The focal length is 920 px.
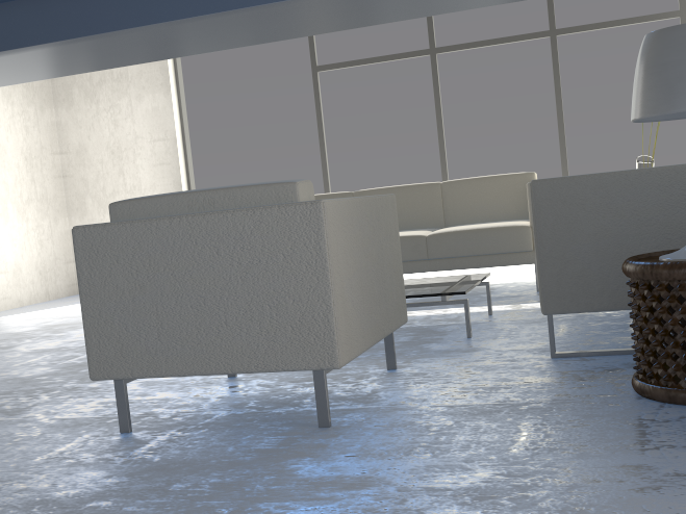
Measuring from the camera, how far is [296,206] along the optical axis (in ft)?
7.76

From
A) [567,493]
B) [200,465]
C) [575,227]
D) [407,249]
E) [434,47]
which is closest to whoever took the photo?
[567,493]

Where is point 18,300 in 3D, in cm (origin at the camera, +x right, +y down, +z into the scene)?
(-272, 36, 770)

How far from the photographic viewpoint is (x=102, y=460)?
2.31 metres

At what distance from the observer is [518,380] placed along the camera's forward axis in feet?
9.06

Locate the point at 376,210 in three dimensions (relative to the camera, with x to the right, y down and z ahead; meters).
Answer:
(0.10, -0.14, 2.84)

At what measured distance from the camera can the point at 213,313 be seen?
2.46 metres

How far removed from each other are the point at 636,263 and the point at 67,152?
22.9ft

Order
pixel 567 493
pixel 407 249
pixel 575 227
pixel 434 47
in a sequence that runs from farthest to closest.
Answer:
pixel 434 47
pixel 407 249
pixel 575 227
pixel 567 493

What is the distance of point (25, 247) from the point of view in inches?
309

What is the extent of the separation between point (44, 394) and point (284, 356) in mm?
1344

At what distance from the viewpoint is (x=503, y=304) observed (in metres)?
4.60

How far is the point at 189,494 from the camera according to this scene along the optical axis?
1943mm

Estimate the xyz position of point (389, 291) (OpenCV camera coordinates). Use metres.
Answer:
(0.15, 0.11, 2.92)

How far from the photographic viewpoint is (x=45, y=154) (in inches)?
324

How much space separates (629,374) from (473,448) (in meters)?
0.83

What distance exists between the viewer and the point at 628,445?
1.98 m

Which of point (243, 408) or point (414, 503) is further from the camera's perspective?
point (243, 408)

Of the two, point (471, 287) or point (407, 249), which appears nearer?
point (471, 287)

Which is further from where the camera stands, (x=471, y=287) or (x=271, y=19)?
(x=471, y=287)

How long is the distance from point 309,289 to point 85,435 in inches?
31.7

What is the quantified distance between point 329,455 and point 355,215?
2.45ft

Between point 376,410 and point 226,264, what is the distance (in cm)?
58
